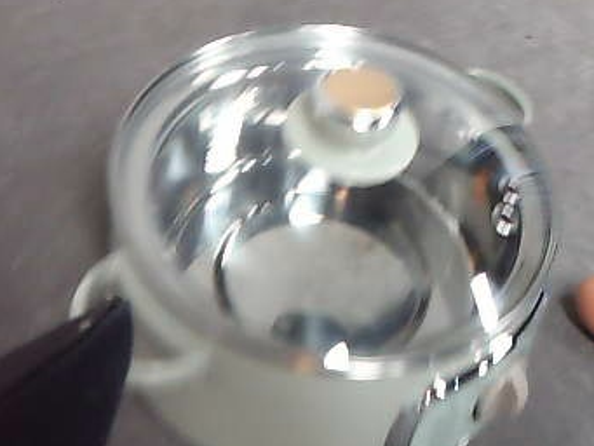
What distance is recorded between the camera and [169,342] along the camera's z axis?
0.376m

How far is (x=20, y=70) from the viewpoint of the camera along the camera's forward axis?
0.652 metres

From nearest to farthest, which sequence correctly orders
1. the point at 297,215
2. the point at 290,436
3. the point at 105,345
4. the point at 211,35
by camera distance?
the point at 105,345, the point at 290,436, the point at 297,215, the point at 211,35

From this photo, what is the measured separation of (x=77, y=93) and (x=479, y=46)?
362 millimetres

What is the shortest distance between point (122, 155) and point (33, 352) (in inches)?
13.01

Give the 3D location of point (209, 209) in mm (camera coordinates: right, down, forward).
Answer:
(-51, -8, 481)

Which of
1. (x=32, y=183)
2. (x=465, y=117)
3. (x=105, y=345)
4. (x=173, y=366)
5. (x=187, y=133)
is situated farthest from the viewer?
(x=32, y=183)

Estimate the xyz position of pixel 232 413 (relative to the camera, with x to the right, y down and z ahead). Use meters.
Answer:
(-0.008, 0.023, 0.101)

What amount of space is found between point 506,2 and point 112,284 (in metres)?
0.552

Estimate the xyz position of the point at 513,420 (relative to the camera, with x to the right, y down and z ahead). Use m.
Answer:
(0.135, 0.124, 0.493)

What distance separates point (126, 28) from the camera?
2.276 feet

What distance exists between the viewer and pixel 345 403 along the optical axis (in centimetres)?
37.0

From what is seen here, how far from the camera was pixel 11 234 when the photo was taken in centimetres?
55.3

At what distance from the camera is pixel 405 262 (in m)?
0.540

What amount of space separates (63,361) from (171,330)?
0.282m

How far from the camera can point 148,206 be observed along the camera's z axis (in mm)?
410

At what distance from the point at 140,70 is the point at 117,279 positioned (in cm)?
31.1

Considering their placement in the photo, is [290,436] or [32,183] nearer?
[290,436]

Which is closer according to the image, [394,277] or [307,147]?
[307,147]

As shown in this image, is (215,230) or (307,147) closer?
(307,147)

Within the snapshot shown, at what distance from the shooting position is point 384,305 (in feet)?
1.698

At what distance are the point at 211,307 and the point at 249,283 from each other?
12.4 cm

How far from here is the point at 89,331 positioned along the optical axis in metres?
0.103
